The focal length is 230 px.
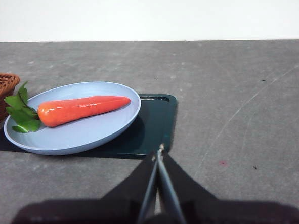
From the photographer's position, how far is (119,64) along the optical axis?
600 mm

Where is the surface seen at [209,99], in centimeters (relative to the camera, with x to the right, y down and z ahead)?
(11.0, -2.3, 41.6)

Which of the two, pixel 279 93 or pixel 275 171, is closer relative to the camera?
pixel 275 171

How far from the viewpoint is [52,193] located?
0.879ft

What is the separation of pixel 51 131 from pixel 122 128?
0.119 meters

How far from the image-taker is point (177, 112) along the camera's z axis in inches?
15.21

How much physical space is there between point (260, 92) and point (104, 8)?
549 millimetres

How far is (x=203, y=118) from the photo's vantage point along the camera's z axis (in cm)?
36.9

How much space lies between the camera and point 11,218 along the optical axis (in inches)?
9.64

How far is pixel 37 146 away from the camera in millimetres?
322

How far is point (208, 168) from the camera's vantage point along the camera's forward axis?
0.280m

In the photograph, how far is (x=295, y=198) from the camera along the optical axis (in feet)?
0.772

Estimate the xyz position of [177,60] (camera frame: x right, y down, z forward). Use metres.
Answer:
(0.073, -0.135, 0.592)

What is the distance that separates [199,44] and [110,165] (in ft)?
1.731

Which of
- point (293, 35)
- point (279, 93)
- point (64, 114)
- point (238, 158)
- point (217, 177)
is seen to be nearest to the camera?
point (217, 177)

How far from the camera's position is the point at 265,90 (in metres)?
0.426

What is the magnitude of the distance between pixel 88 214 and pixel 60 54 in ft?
2.365

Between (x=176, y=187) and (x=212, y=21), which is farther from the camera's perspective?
(x=212, y=21)

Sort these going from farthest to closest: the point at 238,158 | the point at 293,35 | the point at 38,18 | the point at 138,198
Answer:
1. the point at 38,18
2. the point at 293,35
3. the point at 238,158
4. the point at 138,198

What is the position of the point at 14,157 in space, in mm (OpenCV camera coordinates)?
(-188, 63, 326)

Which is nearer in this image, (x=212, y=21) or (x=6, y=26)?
(x=212, y=21)

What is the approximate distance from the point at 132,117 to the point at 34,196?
0.150m

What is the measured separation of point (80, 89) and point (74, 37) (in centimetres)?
45.0
